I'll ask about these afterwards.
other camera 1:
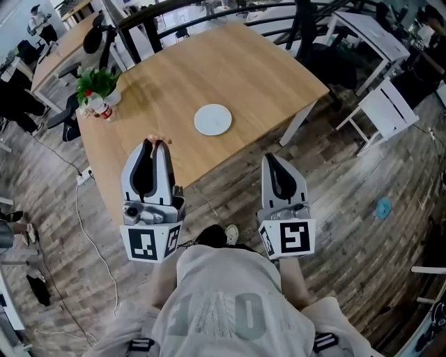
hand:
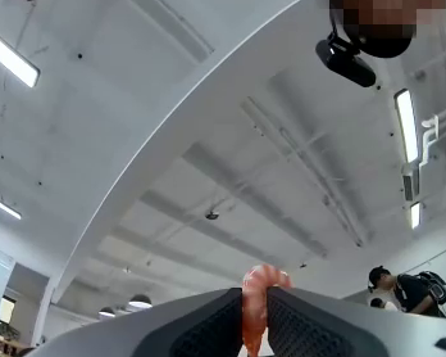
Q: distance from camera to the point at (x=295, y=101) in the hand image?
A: 7.5 feet
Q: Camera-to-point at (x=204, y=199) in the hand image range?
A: 12.5 feet
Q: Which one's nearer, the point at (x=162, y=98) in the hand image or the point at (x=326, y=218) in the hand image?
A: The point at (x=162, y=98) in the hand image
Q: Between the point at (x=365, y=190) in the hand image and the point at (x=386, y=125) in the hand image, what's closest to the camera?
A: The point at (x=386, y=125) in the hand image
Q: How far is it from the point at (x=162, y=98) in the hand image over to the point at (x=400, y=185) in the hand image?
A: 15.7 feet
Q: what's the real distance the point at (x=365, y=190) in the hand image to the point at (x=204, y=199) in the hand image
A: 10.9 feet
